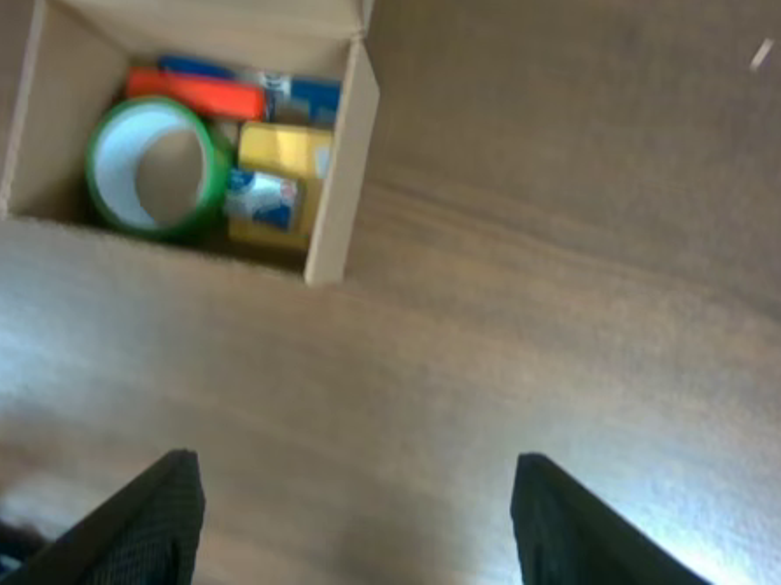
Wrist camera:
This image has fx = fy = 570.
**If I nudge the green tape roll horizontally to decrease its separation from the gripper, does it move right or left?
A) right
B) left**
A)

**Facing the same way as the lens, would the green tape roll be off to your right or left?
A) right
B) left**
B)

